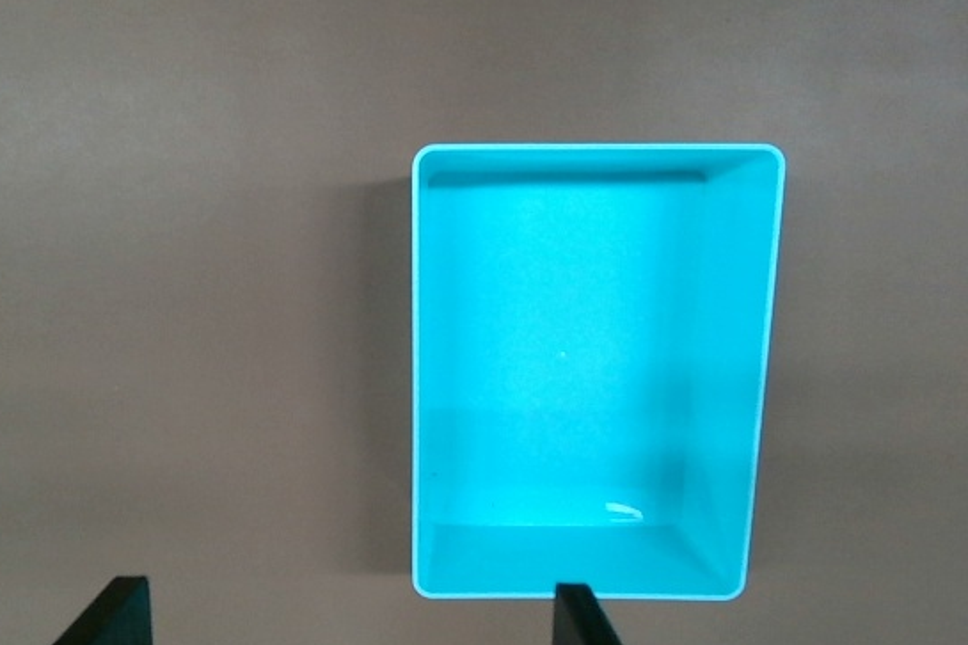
From the jaws, how far left or right is the turquoise bin near (595, 279)? Use a full sentence.
Taken left-right from the claw, the turquoise bin near (595, 279) is located 167 millimeters to the right.
fingertips to the turquoise bin near (595, 279), forward component along the approach axis only? Use a full sentence.
Only counting the approach direction, the turquoise bin near (595, 279) is forward of the fingertip plane by 391 millimeters.
